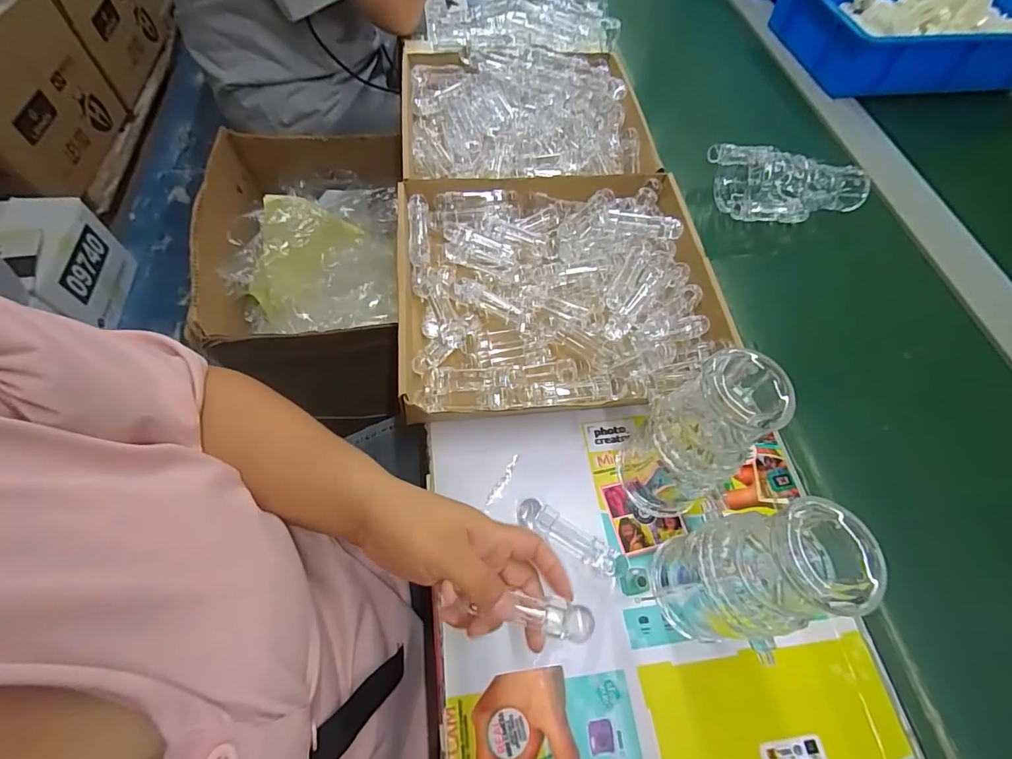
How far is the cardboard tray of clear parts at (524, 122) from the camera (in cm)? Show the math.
Endpoints: (410, 142), (643, 134)
Actual size ~ 30.5 cm
Size in pixels = sqrt((643 - 410)**2 + (142 - 134)**2) = 233 px
Focal length ~ 460 px
Depth = focal length * actual size / size in pixels = 460 * 30.5 / 233 = 60.2 cm
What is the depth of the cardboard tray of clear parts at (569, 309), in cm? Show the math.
Endpoints: (397, 294), (723, 296)
Actual size ~ 33.7 cm
Size in pixels = sqrt((723 - 397)**2 + (296 - 294)**2) = 326 px
Depth = focal length * actual size / size in pixels = 460 * 33.7 / 326 = 47.6 cm
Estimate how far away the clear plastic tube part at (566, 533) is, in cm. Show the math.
Endpoints: (518, 506), (625, 570)
Actual size ~ 10.4 cm
Size in pixels = sqrt((625 - 518)**2 + (570 - 506)**2) = 125 px
Depth = focal length * actual size / size in pixels = 460 * 10.4 / 125 = 38.3 cm
